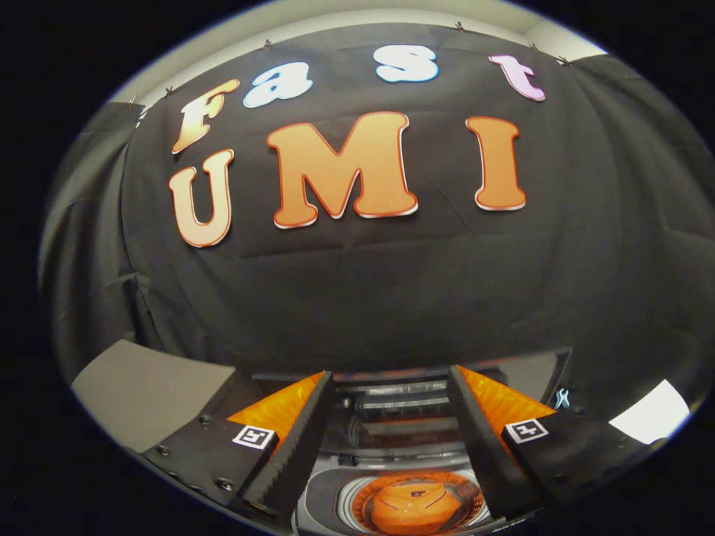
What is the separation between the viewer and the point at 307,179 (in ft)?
1.903

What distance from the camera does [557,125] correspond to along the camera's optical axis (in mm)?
423

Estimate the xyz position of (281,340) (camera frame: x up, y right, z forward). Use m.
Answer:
(-0.255, -0.244, 0.690)

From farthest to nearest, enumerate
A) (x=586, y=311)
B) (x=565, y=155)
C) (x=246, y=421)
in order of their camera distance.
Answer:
(x=586, y=311) > (x=565, y=155) > (x=246, y=421)

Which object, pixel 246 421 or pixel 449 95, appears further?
pixel 449 95

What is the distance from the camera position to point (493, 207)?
0.534 metres

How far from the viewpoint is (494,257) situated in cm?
56.2

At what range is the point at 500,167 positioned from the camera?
505mm

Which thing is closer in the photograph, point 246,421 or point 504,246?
point 246,421

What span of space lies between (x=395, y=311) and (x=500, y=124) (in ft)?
2.290

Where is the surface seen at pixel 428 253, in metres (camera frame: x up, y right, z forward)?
(0.042, 0.177, 0.584)

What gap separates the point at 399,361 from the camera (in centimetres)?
65.3

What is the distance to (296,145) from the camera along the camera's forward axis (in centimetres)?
56.1

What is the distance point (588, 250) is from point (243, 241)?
42.71 inches

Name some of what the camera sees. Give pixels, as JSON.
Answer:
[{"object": "washing machine", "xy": [325, 502]}, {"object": "grey panel", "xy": [144, 388]}, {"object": "round drum", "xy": [416, 502]}, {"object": "lid", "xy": [402, 406]}]

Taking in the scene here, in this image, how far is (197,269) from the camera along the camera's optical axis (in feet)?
2.255

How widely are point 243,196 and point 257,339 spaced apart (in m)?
0.506

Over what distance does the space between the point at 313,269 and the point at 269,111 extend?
591 millimetres
